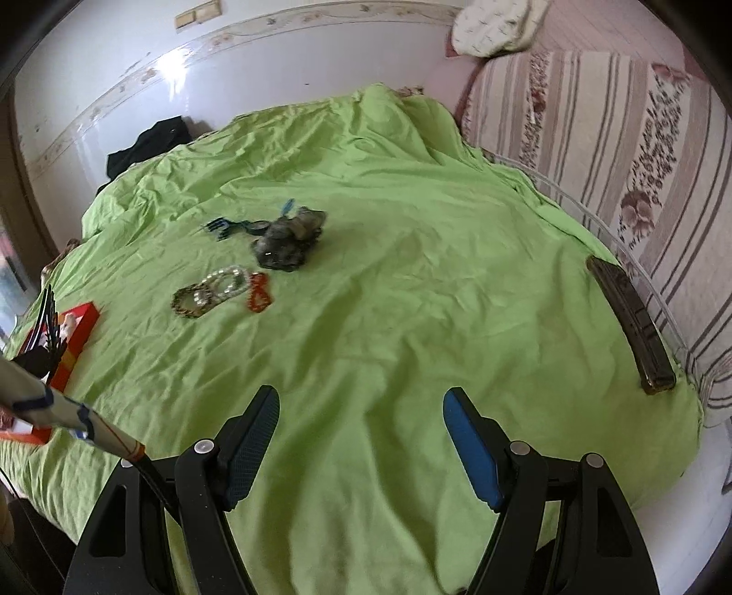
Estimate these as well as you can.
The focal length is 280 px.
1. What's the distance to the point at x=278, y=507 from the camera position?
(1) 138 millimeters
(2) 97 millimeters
1
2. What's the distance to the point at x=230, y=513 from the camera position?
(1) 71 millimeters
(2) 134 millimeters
2
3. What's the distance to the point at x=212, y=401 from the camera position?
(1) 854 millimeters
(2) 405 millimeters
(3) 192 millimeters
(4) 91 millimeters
3
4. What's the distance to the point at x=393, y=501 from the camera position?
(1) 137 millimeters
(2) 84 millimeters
1
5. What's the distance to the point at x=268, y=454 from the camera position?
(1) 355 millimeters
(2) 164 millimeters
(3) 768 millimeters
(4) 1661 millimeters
2
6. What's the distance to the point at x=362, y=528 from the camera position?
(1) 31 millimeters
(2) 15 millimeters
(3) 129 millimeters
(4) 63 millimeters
3
